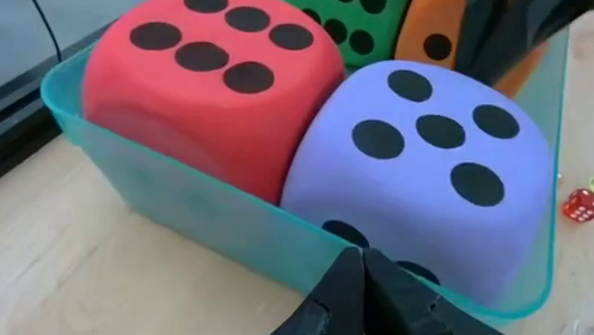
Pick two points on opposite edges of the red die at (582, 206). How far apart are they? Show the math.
Physical span ≈ 1.7 cm
Edges: (573, 219), (592, 193)
Apparent span = √((592 − 573)² + (219 − 193)²) = 32 px
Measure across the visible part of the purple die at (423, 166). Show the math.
Physical span ≈ 7.5 cm
Edges: (318, 114), (542, 225)
Apparent span = √((542 − 318)² + (225 − 114)²) = 250 px
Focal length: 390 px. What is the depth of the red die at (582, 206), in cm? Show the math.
Distance from the camera = focal length × physical span ÷ apparent span = 390 × 1.7 ÷ 32 = 20.7 cm
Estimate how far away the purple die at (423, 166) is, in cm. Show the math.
Distance from the camera = focal length × physical span ÷ apparent span = 390 × 7.5 ÷ 250 = 11.7 cm
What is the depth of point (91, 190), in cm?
18.9
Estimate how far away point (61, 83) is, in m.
0.138
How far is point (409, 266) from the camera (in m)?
0.117
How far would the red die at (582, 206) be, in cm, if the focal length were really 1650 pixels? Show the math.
Distance from the camera = focal length × physical span ÷ apparent span = 1650 × 1.7 ÷ 32 = 87.7 cm
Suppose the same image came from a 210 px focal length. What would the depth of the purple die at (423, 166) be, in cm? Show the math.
Distance from the camera = focal length × physical span ÷ apparent span = 210 × 7.5 ÷ 250 = 6.3 cm
